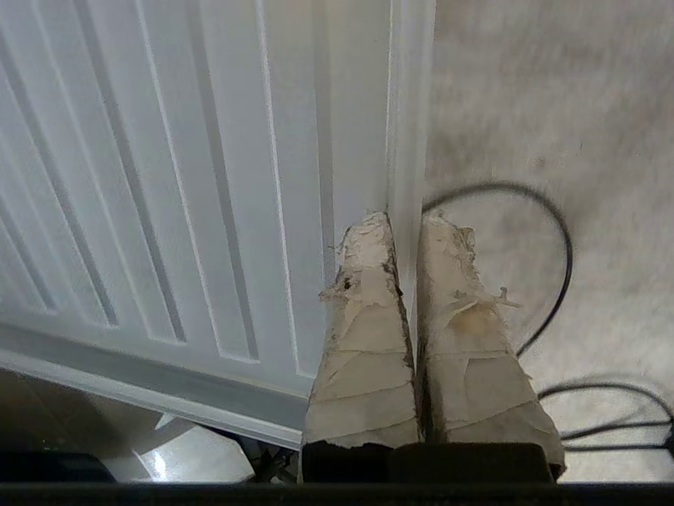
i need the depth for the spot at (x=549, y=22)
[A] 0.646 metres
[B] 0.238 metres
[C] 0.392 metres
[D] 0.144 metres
C
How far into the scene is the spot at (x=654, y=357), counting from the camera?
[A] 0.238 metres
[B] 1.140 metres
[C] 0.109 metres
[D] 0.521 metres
D
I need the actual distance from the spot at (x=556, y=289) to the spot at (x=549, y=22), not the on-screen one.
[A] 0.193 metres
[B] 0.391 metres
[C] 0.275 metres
C
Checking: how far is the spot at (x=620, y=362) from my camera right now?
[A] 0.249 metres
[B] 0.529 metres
B
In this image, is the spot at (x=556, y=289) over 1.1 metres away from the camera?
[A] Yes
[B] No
B
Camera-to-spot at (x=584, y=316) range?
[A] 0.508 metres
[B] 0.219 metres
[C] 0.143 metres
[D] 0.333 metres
A
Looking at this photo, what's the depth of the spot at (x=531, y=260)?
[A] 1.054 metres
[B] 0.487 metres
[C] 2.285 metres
B
